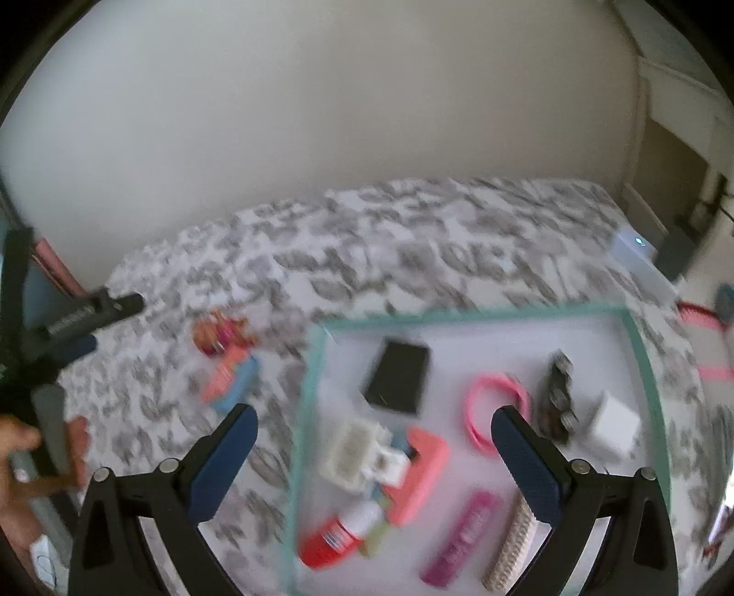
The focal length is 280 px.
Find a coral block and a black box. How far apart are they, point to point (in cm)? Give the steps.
Coral block: pixel (420, 472), depth ≈ 16.6 cm
Black box: pixel (397, 375), depth ≈ 20.3 cm
Gap across the image ≈ 6.1 cm
Depth gap = 20.3 - 16.6 = 3.7 cm
Total distance = √(gap across the image² + depth gap²) = √(6.1² + 3.7²) = 7.1 cm
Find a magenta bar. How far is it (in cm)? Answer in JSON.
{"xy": [461, 537], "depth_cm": 14.1}
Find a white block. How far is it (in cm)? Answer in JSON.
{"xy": [350, 451], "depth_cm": 17.6}
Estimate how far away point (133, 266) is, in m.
0.550
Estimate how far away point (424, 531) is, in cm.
15.7
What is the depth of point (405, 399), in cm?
19.2
